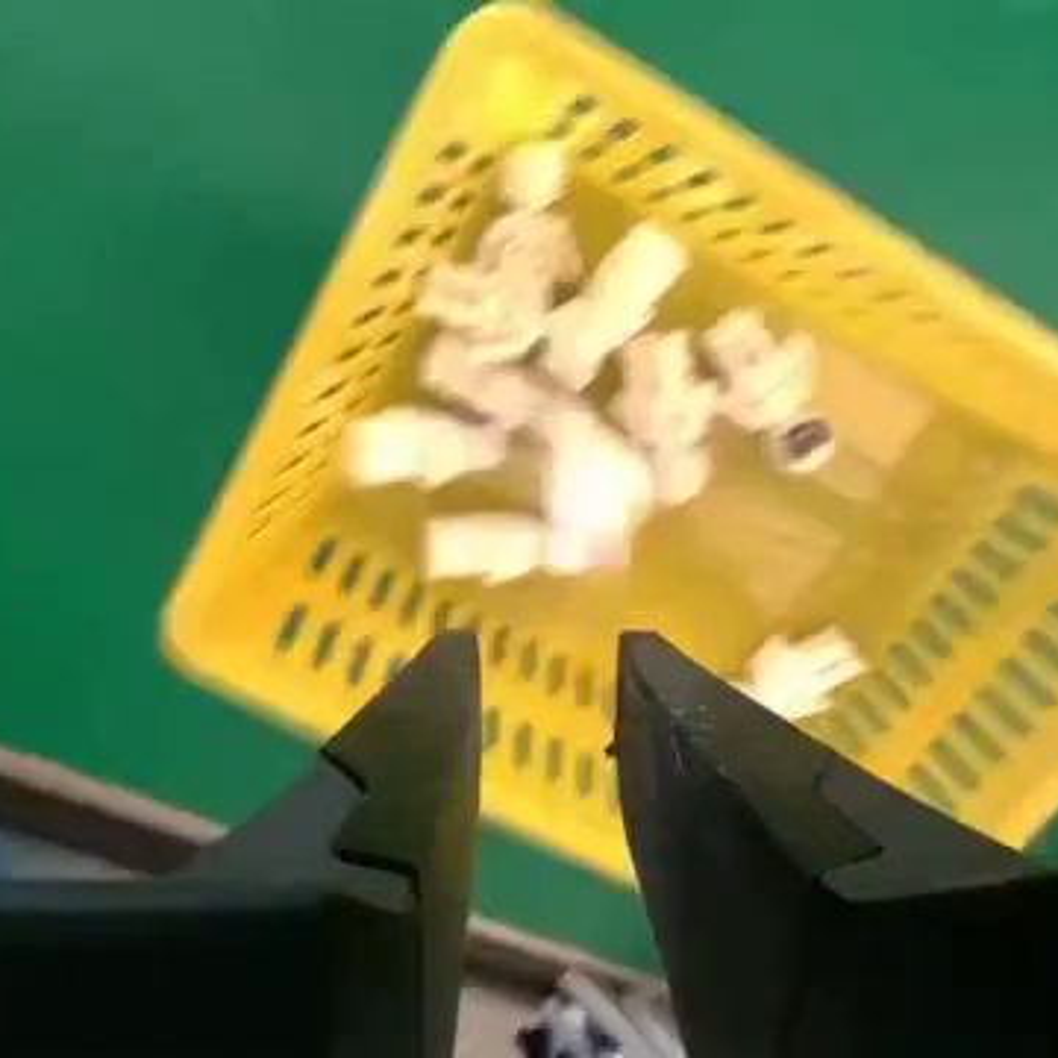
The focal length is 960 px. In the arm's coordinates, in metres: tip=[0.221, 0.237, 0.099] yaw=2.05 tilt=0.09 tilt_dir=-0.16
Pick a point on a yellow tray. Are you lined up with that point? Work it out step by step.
Yellow tray: at (1033, 539)
Where the gripper would land: (557, 434)
Gap right in the image ≈ 0.097 m
Gap up in the image ≈ -0.020 m
Image right, in the arm's axes = (cos(yaw), sin(yaw)) = (cos(2.05), sin(2.05)) = (-0.461, 0.887)
Image up, in the arm's axes = (-sin(yaw), cos(yaw)) = (-0.887, -0.461)
Move = gap right * image right + gap up * image up = 0.097 * (-0.461, 0.887) + (-0.020) * (-0.887, -0.461) = (-0.027, 0.095) m
New position = tip + move = (0.221, 0.237) + (-0.027, 0.095) = (0.194, 0.332) m
Length of the move = sqrt((-0.027)^2 + 0.095^2) = 0.099 m
Lined up (within 0.02 m)? 0.099 >= 0.02, so no
